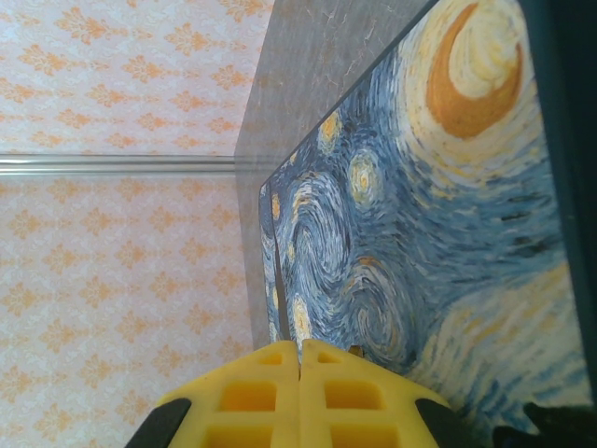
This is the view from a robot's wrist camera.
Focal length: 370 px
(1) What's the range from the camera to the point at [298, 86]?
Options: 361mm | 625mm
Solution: 361mm
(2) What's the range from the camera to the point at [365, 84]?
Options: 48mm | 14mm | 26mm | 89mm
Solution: 89mm
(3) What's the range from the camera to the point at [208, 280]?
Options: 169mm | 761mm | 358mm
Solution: 761mm
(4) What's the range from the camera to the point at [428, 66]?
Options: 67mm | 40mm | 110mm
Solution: 67mm
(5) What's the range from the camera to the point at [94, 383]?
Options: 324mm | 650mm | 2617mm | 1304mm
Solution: 650mm
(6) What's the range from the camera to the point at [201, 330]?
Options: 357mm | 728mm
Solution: 728mm
